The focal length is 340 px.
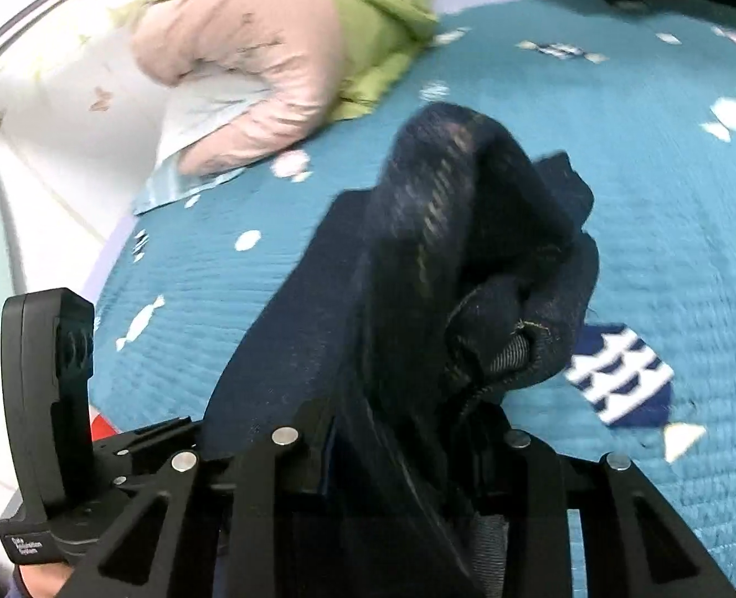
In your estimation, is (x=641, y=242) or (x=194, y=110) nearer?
(x=641, y=242)

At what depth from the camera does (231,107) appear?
562mm

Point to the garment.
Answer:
(408, 283)

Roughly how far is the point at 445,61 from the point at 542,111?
30.9cm

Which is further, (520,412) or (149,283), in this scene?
(149,283)

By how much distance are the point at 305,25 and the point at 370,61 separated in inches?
5.69

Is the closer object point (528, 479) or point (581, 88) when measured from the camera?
point (528, 479)

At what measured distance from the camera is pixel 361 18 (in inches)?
17.79

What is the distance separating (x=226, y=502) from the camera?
68mm

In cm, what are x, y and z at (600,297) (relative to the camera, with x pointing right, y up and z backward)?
(18.8, 0.0, -23.2)

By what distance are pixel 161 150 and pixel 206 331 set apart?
19.32 inches

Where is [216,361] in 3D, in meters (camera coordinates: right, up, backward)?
(-0.197, -0.082, -0.410)

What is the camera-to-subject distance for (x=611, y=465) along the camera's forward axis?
60 mm

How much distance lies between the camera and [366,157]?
1.585 feet

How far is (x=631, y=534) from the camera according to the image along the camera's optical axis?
0.040 m

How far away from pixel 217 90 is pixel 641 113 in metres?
0.739

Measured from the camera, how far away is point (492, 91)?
1.456ft

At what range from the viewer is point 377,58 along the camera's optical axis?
51.9 cm
